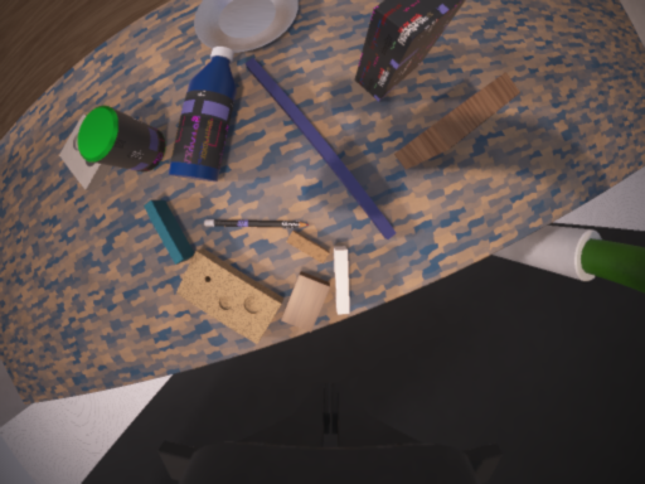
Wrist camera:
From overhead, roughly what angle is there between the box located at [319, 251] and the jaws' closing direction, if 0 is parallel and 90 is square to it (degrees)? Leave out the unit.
31
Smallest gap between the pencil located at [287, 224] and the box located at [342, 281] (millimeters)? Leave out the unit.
42
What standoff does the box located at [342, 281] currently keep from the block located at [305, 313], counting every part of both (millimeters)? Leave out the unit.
7
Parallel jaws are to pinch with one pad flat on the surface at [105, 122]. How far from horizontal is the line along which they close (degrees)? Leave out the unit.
90
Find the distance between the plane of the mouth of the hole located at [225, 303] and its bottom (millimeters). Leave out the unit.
5
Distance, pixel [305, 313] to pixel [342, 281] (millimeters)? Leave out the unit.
64
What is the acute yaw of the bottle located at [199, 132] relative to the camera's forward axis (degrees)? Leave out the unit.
14
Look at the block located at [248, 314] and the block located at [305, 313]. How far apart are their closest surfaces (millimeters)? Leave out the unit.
7
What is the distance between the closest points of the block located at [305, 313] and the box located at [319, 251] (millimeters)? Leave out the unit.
23
